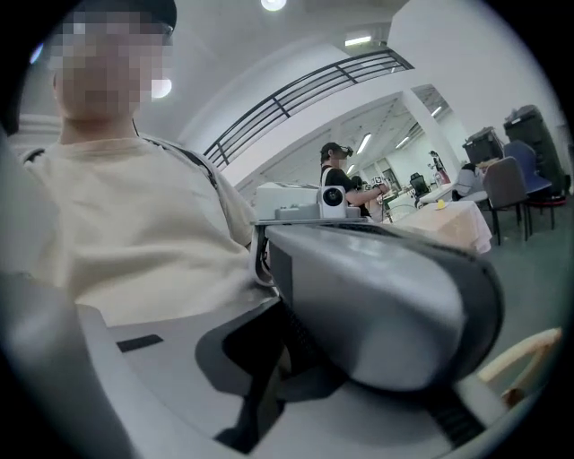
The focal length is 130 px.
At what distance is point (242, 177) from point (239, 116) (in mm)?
1455

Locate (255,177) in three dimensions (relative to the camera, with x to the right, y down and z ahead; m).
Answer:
(-0.593, -1.123, 2.674)

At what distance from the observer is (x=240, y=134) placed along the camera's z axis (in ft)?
7.833

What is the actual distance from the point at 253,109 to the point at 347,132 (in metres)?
2.186

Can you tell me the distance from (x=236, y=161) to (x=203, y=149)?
126.4cm

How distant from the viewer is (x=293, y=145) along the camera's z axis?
2.141 m

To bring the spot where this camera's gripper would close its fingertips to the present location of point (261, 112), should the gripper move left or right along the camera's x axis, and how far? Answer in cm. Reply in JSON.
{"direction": "left", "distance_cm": 43.4}

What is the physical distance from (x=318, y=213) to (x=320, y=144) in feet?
11.341

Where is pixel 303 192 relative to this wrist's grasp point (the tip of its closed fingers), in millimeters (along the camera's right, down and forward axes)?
(27, -93, 28)

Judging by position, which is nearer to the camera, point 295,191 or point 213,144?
point 295,191

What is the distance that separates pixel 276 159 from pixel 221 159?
1.297 metres

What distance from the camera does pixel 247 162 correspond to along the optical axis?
7.626ft

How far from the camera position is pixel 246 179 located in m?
2.533

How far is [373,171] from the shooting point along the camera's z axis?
14.206 ft

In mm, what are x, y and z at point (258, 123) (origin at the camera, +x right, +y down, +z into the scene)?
(-492, -2148, 2234)

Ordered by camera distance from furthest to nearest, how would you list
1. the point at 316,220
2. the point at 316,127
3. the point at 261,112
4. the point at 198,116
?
the point at 198,116
the point at 261,112
the point at 316,127
the point at 316,220

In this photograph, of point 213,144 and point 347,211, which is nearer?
point 347,211

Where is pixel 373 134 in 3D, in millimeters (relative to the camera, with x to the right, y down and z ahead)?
(2610, -2852, 3008)

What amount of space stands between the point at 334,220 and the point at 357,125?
3825 millimetres

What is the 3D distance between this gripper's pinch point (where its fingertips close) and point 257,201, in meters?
0.088

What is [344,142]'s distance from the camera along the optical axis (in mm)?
3030

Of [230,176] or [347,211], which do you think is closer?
[347,211]

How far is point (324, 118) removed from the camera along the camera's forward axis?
179.4 cm

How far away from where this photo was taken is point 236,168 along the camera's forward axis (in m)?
2.411

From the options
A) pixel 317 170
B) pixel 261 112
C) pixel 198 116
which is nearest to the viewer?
pixel 261 112

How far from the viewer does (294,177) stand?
4.013 metres
